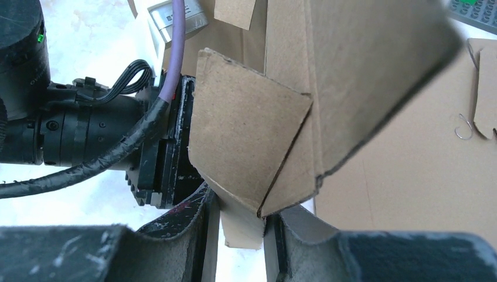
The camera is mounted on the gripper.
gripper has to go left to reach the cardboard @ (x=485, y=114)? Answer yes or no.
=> No.
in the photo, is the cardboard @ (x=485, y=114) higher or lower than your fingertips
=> In the photo, the cardboard @ (x=485, y=114) appears higher than the fingertips.
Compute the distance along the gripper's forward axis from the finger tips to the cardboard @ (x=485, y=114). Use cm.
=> Something like 14.8 cm.
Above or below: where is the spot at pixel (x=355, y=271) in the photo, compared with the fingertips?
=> In the photo, the spot at pixel (x=355, y=271) is below the fingertips.
